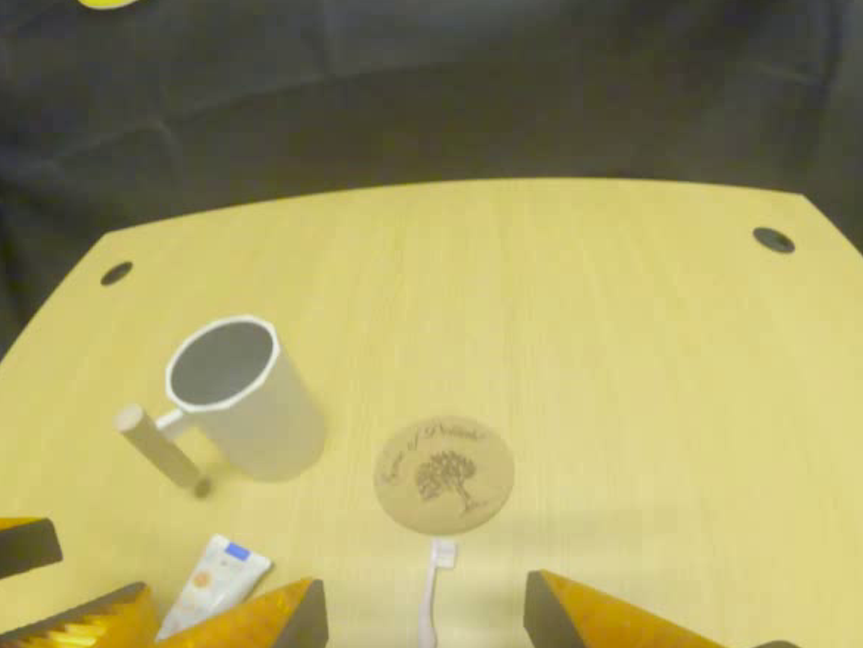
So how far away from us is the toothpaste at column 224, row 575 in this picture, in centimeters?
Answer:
roughly 23.4 centimeters
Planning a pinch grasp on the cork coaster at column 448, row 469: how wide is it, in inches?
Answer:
roughly 3.4 inches
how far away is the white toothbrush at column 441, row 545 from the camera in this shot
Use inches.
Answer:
roughly 9.9 inches
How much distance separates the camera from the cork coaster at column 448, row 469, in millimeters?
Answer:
roughly 284 millimeters
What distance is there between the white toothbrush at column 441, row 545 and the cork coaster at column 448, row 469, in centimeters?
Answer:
roughly 5.5 centimeters
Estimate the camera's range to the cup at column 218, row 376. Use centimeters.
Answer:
roughly 28.4 centimeters
